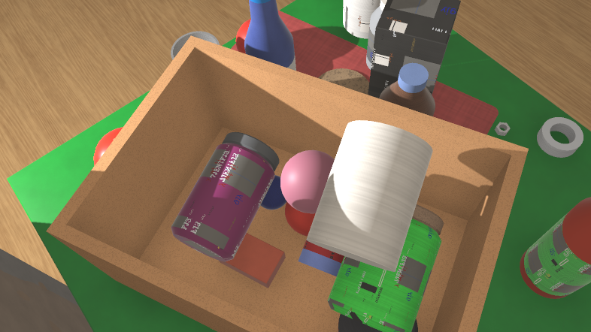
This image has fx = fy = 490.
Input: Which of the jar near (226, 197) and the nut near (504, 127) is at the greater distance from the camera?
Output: the nut
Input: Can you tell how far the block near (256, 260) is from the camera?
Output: 58.1 cm
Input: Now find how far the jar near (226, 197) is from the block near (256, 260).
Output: 10.9 cm
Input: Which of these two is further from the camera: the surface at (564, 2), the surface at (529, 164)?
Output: the surface at (564, 2)
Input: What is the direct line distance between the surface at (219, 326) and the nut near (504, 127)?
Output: 45.8 cm
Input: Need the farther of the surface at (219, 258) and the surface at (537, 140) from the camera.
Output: the surface at (537, 140)
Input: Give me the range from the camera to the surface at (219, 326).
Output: 49.1 cm
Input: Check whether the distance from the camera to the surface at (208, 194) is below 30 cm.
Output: nope
